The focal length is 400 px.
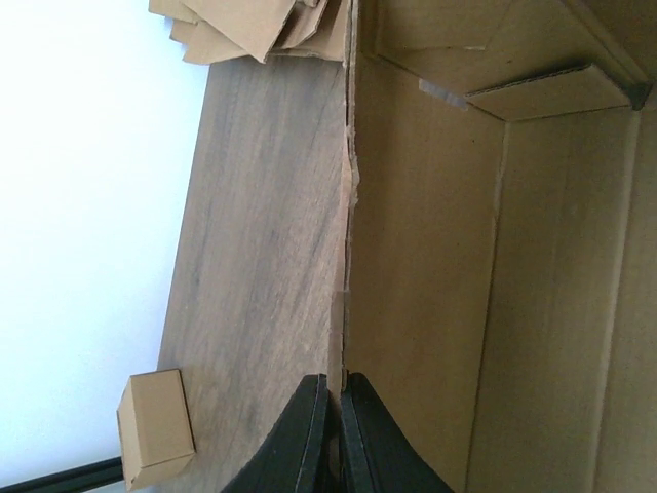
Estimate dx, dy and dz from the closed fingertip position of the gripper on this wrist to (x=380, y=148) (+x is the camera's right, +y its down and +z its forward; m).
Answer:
(0.015, -0.068, 0.037)

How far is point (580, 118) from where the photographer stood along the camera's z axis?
149 millimetres

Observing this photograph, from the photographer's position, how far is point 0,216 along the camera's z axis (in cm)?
45.3

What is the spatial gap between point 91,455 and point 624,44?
832mm

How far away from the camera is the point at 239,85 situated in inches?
16.15

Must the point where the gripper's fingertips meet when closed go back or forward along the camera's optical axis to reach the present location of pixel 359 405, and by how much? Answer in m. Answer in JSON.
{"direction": "back", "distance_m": 0.021}

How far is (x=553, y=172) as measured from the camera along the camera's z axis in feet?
0.51

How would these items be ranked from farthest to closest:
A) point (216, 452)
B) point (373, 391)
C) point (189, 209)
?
point (189, 209) > point (216, 452) > point (373, 391)

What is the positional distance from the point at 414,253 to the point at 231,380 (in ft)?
1.06

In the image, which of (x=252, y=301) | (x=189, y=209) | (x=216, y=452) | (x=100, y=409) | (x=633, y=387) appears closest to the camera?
(x=633, y=387)

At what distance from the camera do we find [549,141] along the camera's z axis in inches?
6.18

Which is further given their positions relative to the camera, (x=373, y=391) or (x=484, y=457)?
(x=484, y=457)

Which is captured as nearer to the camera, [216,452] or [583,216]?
[583,216]

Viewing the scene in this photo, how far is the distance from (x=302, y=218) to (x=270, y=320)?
0.320ft

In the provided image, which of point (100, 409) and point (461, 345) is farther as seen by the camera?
point (100, 409)

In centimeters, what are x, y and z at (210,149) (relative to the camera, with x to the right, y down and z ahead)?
(-14.3, -11.8, 47.0)

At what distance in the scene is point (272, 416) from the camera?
34.2 centimetres

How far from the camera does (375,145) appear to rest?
131mm

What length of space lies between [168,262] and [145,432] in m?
0.23

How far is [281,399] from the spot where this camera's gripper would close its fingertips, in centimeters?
25.5

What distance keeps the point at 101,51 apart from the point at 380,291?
47.2 centimetres

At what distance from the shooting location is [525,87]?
13.7 centimetres

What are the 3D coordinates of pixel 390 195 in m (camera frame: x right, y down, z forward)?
(0.020, -0.019, 0.137)

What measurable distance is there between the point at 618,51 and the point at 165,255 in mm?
573

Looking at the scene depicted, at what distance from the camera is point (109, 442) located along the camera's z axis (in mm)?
667

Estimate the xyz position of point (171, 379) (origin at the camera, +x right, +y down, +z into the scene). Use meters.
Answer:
(-0.209, 0.168, 0.520)

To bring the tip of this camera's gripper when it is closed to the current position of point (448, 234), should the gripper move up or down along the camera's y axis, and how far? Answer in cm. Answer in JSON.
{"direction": "up", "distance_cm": 4.1}
